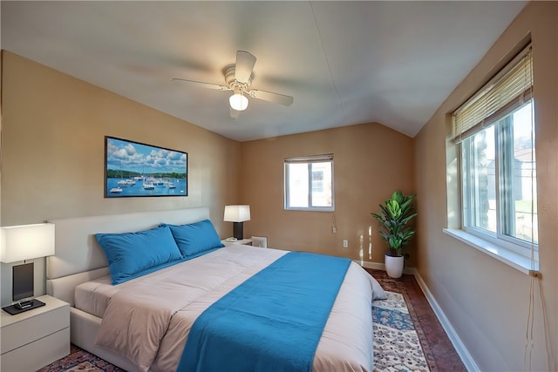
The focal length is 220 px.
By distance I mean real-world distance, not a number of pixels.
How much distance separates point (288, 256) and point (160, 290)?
54.3 inches

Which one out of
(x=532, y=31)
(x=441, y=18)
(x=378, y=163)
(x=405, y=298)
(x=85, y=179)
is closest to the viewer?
(x=532, y=31)

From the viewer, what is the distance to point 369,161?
374 centimetres

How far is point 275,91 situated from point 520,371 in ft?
8.95

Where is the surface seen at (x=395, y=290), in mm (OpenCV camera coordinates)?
(1527, 1372, 2893)

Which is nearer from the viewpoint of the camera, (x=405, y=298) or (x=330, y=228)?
(x=405, y=298)

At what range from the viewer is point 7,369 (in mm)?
1466

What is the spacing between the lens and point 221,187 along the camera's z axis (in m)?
4.19

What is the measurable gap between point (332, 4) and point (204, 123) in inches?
107

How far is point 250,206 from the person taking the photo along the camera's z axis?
464 cm

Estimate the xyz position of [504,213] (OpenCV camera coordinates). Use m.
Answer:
(1.52, 0.18, 1.49)

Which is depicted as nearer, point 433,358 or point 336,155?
point 433,358

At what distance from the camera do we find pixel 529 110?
3.98 feet

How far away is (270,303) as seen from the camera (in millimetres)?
1544

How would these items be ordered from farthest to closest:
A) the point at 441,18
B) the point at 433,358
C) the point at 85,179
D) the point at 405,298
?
the point at 405,298
the point at 85,179
the point at 433,358
the point at 441,18

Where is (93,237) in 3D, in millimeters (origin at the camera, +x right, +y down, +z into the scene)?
(-1857, 516, 2211)

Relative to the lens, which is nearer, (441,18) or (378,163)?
(441,18)

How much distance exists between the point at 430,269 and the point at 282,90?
2786mm

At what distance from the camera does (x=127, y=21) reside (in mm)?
1460

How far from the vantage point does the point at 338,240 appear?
3.92m

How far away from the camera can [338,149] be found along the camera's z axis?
3.94m

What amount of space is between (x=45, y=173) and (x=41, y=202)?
0.26 meters

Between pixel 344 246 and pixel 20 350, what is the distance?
3.76 metres
